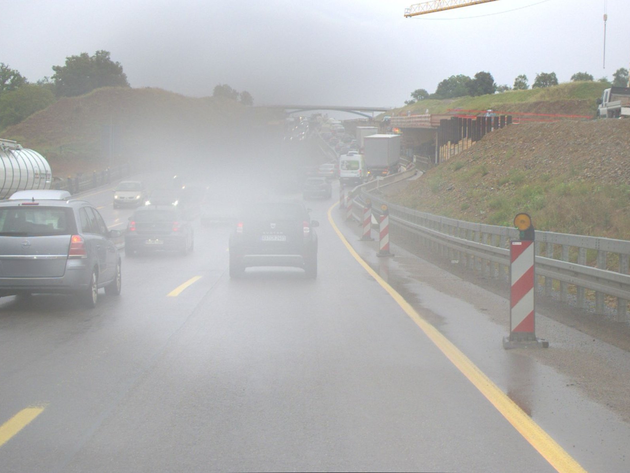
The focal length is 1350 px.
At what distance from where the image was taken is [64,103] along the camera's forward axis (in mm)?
18968

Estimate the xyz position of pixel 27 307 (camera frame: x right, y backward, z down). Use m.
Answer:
(-4.01, -18.89, 0.98)

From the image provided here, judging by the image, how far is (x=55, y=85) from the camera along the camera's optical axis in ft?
61.7

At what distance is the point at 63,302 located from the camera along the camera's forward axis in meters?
19.0

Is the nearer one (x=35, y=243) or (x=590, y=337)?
(x=590, y=337)

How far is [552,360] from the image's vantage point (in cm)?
1474

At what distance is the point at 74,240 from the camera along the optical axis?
1887 centimetres

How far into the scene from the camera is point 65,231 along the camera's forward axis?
1880 cm

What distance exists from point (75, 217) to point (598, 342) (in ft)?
25.5

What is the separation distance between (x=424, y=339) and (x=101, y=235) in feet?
19.1

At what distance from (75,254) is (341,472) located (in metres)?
11.4

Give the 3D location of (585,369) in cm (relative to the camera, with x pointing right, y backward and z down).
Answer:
(263, -1309, 129)

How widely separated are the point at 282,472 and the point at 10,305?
38.3 ft

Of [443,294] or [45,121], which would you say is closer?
[443,294]

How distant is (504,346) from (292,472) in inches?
289

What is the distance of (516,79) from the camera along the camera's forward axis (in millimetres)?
14889

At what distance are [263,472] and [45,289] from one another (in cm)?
1141

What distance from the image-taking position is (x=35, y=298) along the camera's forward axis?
62.0 feet

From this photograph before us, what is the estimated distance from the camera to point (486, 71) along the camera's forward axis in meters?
14.9

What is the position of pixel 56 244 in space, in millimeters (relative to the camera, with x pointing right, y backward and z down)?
(-3596, -18817, 115)
